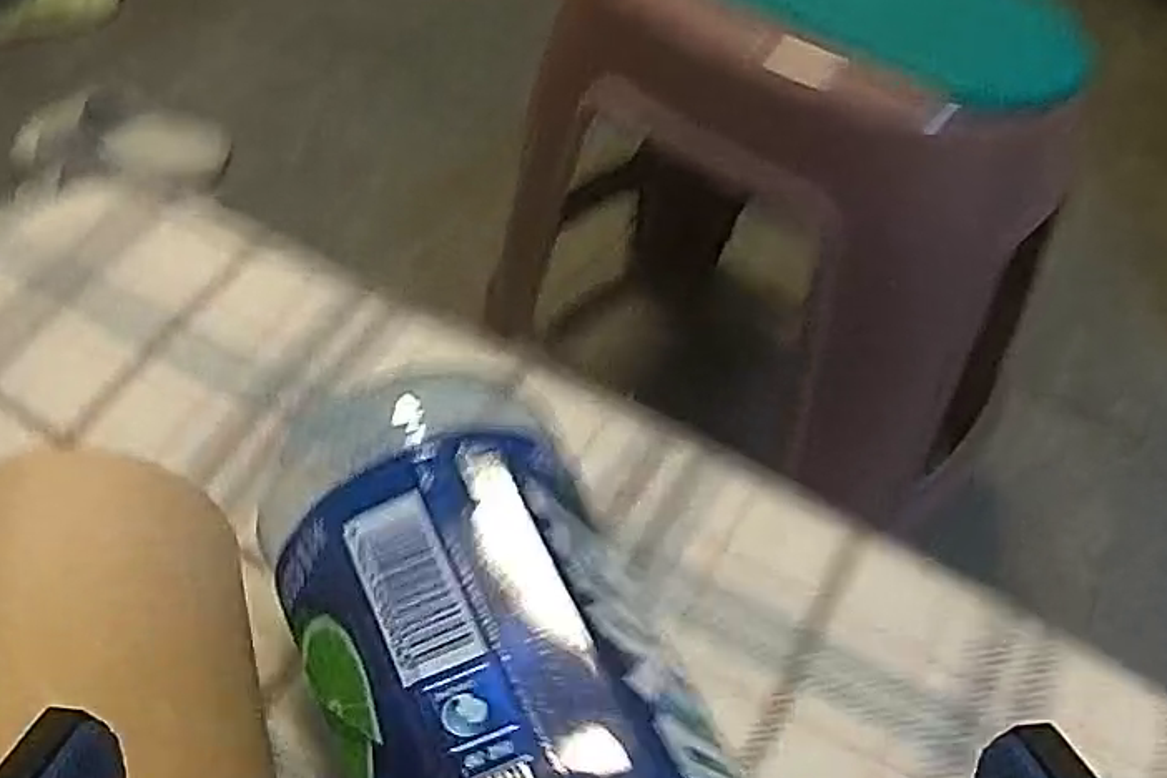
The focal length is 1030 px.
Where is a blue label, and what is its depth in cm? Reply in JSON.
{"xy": [531, 753], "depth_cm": 16.2}
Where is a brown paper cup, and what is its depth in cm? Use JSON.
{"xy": [77, 574], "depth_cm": 16.8}
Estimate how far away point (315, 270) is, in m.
0.317
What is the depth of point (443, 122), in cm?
121.8
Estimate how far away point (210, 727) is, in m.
0.163
